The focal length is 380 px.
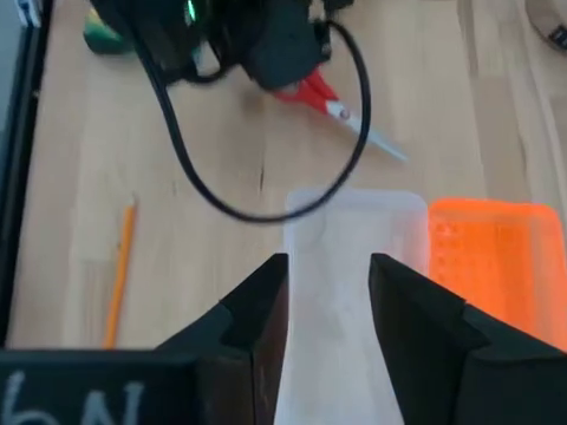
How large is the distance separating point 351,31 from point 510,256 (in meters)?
0.307

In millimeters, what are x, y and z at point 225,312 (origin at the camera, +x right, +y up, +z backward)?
(-11, -19, -72)

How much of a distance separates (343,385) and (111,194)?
0.954ft

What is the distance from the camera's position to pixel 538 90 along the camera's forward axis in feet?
1.432

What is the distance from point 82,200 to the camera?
387mm

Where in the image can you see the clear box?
[349, 236]

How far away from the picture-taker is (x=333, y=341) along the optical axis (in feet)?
1.172

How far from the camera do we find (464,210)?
393 mm

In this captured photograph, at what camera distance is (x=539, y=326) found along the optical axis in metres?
0.362

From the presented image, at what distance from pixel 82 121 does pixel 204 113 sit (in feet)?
0.423

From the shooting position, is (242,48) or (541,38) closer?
(242,48)

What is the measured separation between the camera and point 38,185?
39.0 centimetres

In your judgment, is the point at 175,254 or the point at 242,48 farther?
the point at 175,254

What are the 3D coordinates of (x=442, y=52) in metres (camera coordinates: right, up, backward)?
(0.187, 0.188, -0.444)

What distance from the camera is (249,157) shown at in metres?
0.404

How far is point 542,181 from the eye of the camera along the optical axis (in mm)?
408

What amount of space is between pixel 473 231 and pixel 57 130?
44.5 centimetres

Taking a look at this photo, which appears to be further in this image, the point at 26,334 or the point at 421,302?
the point at 26,334
